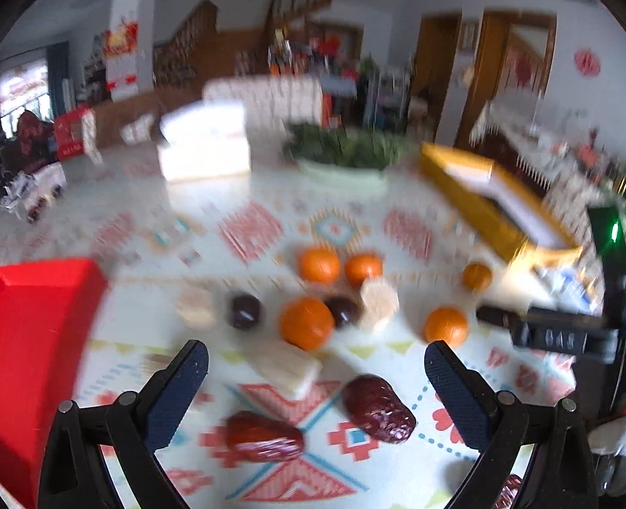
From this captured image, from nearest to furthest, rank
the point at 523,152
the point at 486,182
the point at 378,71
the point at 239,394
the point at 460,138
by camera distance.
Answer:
1. the point at 239,394
2. the point at 486,182
3. the point at 523,152
4. the point at 460,138
5. the point at 378,71

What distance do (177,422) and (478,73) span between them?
3.046 meters

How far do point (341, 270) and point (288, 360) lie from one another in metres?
0.112

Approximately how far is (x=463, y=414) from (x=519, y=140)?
1687mm

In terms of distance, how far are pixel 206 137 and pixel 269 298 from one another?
27.5 centimetres

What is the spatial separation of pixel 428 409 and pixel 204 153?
0.400m

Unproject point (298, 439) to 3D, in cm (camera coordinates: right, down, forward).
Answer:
(-0.8, 9.4, 10.7)

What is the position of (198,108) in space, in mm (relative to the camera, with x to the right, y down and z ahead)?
(-175, -225, 325)

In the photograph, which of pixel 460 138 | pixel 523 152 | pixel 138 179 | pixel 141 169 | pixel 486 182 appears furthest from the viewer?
pixel 460 138

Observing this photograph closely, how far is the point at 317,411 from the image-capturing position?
5.48 inches

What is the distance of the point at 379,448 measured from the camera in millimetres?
121

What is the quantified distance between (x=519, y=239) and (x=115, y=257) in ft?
1.517

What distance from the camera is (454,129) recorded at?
7.621ft

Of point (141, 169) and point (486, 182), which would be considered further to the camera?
point (486, 182)

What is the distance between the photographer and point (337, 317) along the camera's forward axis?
0.172m

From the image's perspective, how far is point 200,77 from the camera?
9.192 feet

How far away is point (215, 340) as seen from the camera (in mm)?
169

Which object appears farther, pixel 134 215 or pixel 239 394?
pixel 134 215

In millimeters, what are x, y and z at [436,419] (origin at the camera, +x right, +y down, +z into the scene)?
(83, 110, 134)

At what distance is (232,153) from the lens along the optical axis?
0.352 metres

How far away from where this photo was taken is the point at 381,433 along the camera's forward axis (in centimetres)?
11.4

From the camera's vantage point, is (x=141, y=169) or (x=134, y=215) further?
(x=141, y=169)

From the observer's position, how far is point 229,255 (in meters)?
0.236
